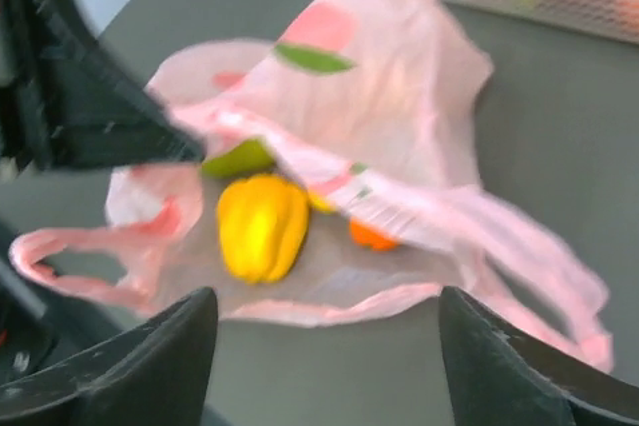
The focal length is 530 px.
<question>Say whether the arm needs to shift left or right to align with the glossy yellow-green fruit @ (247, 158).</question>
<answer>left</answer>
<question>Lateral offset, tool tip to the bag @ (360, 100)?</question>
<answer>0.016 m right</answer>
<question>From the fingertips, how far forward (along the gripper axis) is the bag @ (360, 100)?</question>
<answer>0.190 m</answer>
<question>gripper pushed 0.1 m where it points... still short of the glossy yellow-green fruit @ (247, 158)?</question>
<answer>yep</answer>
